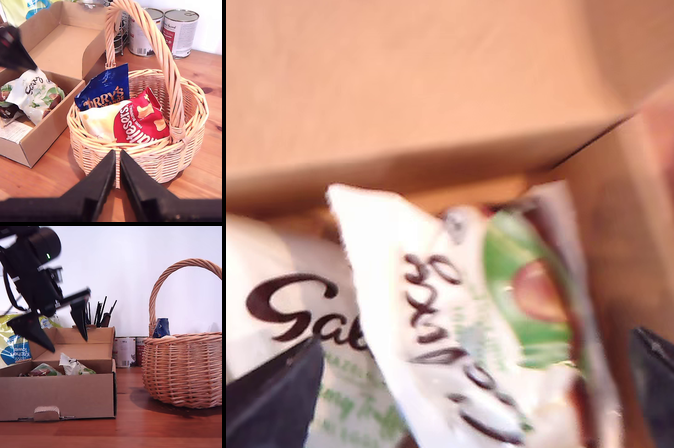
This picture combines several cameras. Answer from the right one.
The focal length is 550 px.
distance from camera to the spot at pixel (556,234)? Roughly 22.3 cm
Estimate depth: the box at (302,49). Roughly 18.3 cm
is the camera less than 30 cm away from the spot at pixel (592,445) Yes
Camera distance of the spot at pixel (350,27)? Roughly 18.8 cm
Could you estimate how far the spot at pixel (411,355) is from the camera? Roughly 15.8 cm
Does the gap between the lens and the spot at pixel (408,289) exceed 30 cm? No
